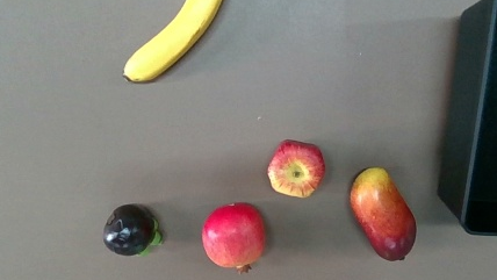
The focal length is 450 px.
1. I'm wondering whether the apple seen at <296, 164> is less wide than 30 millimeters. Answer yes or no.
no
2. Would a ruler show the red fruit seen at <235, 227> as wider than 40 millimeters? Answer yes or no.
yes
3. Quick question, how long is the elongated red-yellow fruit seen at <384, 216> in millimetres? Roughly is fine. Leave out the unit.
113
